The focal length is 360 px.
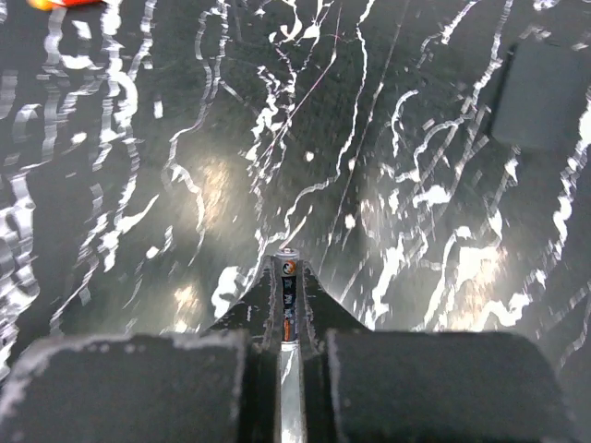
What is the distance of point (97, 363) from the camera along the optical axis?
0.03 metres

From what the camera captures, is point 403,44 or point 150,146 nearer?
point 403,44

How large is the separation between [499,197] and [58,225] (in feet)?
0.97

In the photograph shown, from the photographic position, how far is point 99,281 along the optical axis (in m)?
0.26

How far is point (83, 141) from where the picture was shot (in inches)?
9.48

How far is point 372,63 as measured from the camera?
0.22 meters

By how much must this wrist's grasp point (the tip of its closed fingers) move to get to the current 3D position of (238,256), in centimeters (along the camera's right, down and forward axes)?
(-3.9, 0.1, 9.4)

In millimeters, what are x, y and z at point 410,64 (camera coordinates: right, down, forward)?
(67, -97, 215)

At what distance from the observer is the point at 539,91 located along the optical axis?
20.9cm

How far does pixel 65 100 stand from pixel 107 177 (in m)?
0.06

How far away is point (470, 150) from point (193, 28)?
0.614 feet

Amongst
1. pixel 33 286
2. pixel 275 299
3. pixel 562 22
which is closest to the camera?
pixel 275 299

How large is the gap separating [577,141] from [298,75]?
0.563ft

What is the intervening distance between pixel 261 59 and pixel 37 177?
0.574 feet

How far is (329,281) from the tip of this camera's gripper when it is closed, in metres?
0.10

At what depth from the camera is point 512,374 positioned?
32mm

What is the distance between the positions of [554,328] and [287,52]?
0.24m

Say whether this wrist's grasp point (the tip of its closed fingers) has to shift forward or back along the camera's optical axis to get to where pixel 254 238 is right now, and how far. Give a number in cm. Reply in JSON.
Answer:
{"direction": "forward", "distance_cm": 9.1}

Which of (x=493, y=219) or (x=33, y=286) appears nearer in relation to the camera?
(x=493, y=219)

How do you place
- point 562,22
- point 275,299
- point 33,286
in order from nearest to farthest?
point 275,299
point 562,22
point 33,286

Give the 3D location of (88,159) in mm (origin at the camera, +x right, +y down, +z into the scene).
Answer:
(-143, -45, 243)

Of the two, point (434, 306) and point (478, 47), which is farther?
point (434, 306)

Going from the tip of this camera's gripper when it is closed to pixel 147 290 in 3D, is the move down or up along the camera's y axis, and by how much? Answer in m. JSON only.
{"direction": "down", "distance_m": 0.026}

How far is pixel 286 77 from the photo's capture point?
22.3cm

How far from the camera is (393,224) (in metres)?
0.23

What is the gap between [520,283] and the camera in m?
0.23

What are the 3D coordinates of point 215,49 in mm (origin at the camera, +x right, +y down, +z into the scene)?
(-52, -110, 224)
